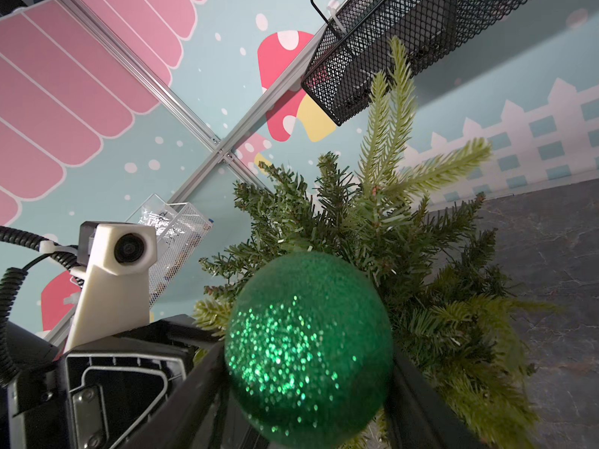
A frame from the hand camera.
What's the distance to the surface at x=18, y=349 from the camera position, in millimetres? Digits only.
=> 178
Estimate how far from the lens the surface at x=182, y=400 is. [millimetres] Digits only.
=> 70
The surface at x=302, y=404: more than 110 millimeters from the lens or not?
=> No
